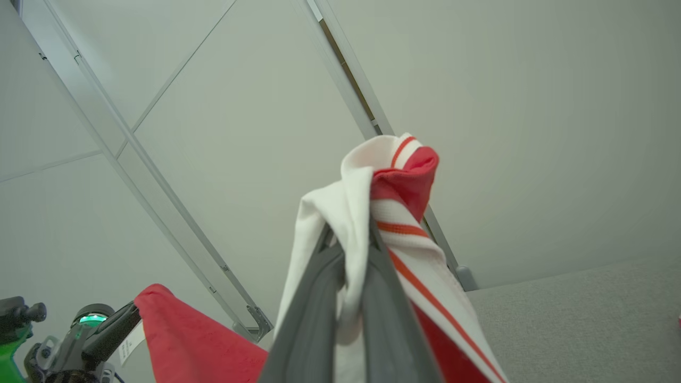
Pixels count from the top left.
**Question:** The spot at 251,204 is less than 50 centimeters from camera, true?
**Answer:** No.

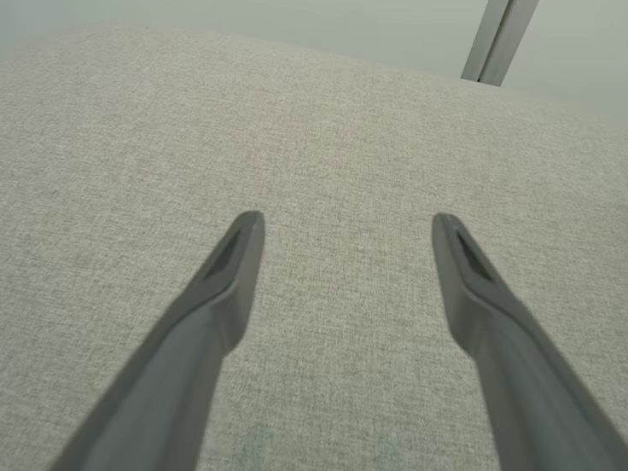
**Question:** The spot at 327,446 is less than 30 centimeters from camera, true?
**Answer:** Yes.

